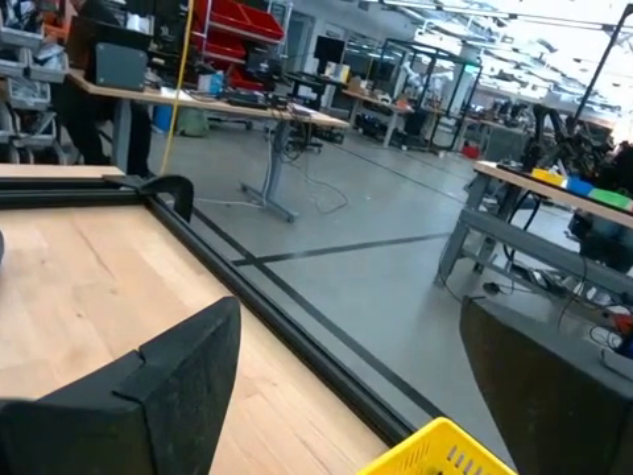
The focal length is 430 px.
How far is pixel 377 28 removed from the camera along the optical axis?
17.699ft

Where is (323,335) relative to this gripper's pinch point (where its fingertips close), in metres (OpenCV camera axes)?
(0.023, 0.429, 1.831)

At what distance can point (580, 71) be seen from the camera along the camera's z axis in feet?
14.858

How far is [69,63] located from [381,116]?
174.74 inches

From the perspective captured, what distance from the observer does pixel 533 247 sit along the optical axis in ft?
7.763

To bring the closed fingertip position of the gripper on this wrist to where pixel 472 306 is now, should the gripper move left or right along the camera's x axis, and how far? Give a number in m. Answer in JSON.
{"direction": "right", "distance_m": 0.028}

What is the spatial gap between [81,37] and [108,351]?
2.090 metres

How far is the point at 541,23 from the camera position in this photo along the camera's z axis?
465.5cm

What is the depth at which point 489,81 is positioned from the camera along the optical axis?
5.093 meters

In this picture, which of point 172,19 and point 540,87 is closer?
point 172,19

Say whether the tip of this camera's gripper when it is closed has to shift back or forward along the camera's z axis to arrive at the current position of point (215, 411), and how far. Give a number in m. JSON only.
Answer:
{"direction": "back", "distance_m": 0.024}

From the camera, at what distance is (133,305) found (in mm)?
443

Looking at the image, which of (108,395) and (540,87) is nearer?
(108,395)

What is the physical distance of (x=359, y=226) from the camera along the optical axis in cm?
339.9

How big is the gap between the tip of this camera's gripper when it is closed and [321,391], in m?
0.315

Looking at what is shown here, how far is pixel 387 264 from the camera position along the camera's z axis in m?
2.859

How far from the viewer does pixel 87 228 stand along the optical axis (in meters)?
0.565

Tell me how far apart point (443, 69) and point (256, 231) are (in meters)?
3.846

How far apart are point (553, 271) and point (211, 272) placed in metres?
2.591

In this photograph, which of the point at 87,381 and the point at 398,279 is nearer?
the point at 87,381

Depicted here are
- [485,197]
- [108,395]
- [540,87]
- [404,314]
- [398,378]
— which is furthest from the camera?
[540,87]

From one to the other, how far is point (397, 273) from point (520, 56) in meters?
3.586

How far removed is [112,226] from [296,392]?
367 millimetres

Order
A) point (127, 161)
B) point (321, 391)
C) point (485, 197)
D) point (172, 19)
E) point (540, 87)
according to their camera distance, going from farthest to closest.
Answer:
1. point (540, 87)
2. point (172, 19)
3. point (485, 197)
4. point (127, 161)
5. point (321, 391)

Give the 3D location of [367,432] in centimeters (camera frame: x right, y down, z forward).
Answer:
(4.4, 16.8, 36.7)

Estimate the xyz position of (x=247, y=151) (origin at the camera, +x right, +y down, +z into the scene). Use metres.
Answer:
(-0.774, -0.960, 4.734)

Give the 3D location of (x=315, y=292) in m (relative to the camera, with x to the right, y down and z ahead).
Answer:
(-0.005, 0.294, 2.288)
